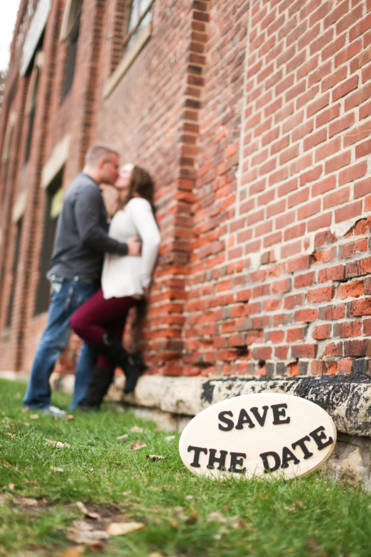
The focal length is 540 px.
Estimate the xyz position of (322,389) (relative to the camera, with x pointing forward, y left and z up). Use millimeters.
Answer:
(2246, -569, -458)

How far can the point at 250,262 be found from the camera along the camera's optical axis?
3176 millimetres

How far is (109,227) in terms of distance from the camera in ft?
15.2

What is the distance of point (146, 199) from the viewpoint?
456cm

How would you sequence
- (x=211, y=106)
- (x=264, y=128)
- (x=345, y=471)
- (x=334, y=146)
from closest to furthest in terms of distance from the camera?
(x=345, y=471), (x=334, y=146), (x=264, y=128), (x=211, y=106)

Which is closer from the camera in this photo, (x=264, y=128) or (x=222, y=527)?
(x=222, y=527)

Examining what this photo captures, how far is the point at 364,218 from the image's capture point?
2.30 metres

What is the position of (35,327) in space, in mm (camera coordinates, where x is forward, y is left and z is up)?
(9008, 2491, -817)

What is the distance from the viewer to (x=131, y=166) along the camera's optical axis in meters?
4.69

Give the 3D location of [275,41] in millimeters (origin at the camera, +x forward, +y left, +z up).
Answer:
(3158, -525, 1378)

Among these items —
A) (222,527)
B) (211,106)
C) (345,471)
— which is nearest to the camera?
(222,527)

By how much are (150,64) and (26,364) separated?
20.2 ft

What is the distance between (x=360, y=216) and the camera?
2.32 metres

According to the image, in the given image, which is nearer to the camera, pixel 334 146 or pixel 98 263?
pixel 334 146

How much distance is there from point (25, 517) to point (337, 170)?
1906 millimetres

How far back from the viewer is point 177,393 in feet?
11.3

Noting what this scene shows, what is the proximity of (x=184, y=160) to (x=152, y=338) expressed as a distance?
4.52 ft

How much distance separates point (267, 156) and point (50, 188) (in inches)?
282

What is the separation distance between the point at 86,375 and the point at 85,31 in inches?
216

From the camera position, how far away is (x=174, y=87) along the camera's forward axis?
173 inches

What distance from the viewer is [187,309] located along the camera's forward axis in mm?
3969

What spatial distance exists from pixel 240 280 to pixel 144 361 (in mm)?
1419

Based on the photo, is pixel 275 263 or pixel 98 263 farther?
pixel 98 263
